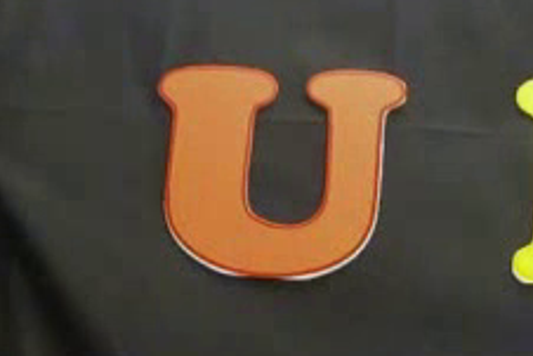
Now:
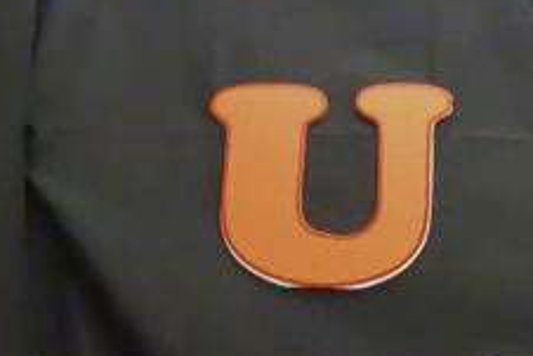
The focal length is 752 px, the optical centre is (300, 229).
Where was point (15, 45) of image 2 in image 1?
out of view
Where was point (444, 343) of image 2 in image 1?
[387, 337]
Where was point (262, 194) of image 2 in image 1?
[208, 179]
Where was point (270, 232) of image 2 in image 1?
[214, 218]
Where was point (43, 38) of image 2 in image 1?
out of view
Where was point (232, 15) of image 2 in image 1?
out of view
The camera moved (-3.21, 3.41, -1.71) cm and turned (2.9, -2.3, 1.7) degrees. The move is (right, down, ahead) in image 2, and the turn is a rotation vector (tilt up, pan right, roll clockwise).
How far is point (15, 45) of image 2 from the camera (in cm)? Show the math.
In image 1: out of view, so can't triangulate
Depth ≈ 99.8 cm
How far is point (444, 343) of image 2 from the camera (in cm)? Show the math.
In image 1: (387, 337)
Lens distortion: too large to triangulate
Depth ≈ 90.4 cm
